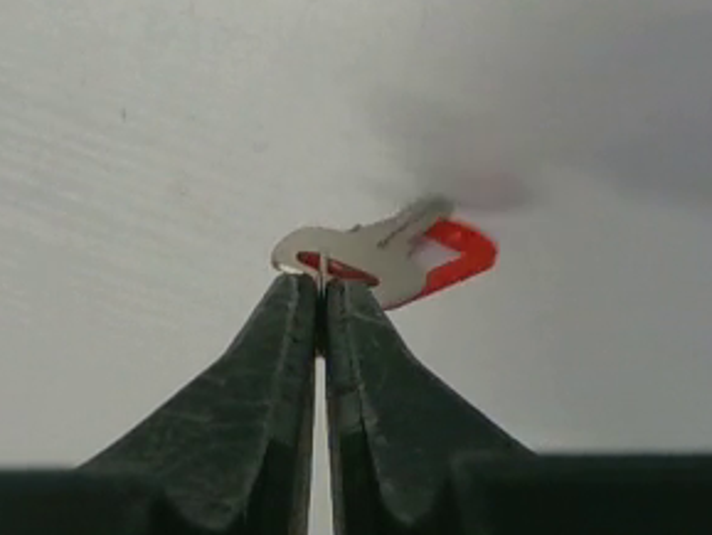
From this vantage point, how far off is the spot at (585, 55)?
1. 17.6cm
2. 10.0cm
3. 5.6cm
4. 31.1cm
1
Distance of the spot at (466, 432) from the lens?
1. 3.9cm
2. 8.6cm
2
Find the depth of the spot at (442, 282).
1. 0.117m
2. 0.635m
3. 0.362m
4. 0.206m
4
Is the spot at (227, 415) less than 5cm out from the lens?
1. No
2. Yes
1
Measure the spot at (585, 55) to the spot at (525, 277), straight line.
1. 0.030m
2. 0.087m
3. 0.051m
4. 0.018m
3
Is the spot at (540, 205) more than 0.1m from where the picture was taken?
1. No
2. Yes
2
